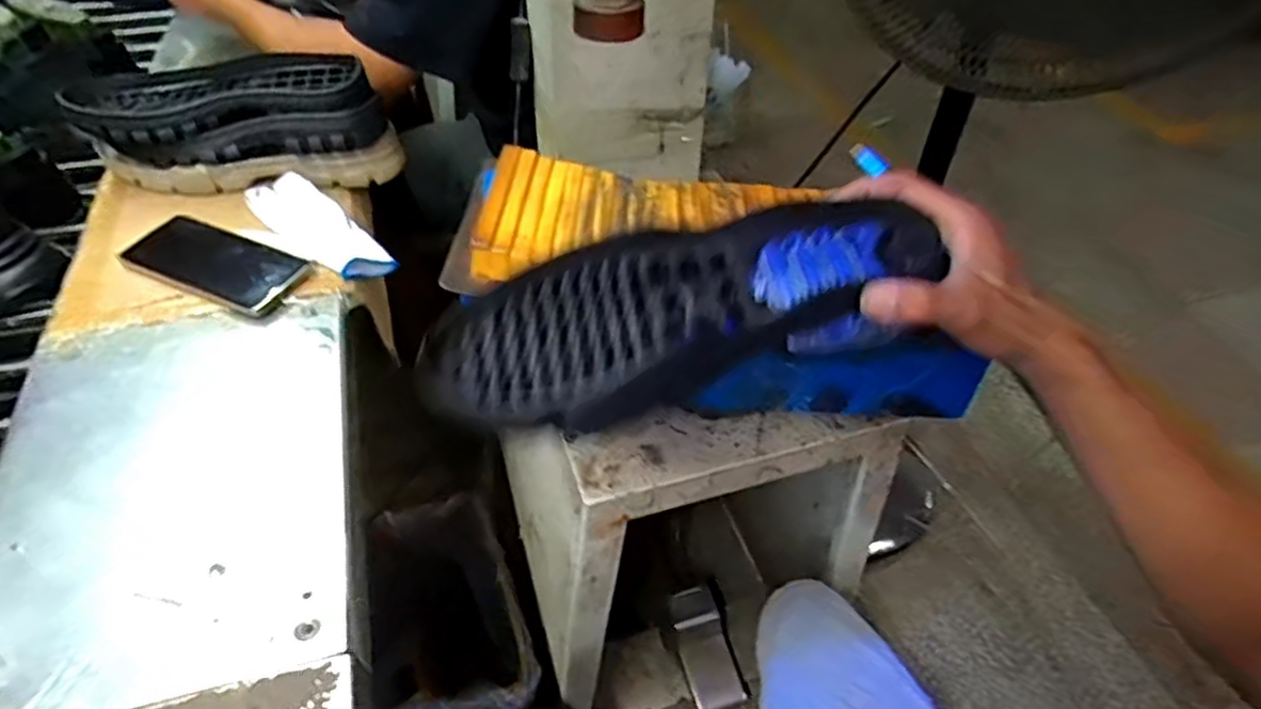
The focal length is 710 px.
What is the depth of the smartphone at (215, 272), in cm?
65.7
